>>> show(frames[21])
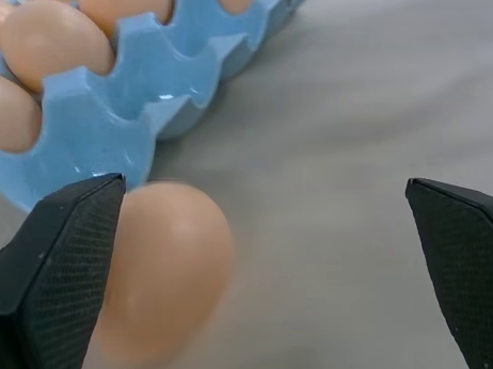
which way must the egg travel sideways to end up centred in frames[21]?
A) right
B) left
A
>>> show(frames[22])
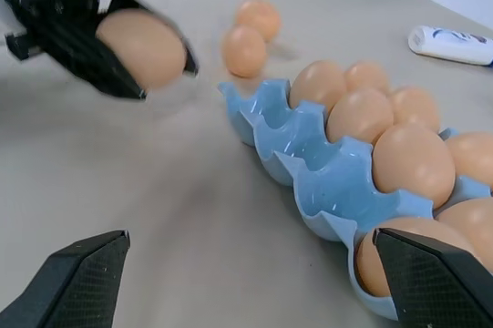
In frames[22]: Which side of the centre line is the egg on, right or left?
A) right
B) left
A
